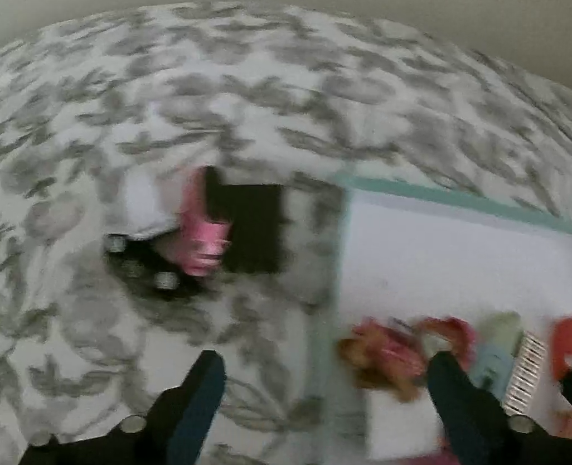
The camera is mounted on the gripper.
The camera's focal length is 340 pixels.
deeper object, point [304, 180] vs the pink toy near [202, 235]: point [304, 180]
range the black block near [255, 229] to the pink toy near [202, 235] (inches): 1.3
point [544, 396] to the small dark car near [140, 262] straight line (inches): 11.7
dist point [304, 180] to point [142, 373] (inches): 6.9
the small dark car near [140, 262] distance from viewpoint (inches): 7.6
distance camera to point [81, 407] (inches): 7.0
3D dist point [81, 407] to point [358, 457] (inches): 7.2
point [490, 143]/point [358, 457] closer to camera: point [358, 457]
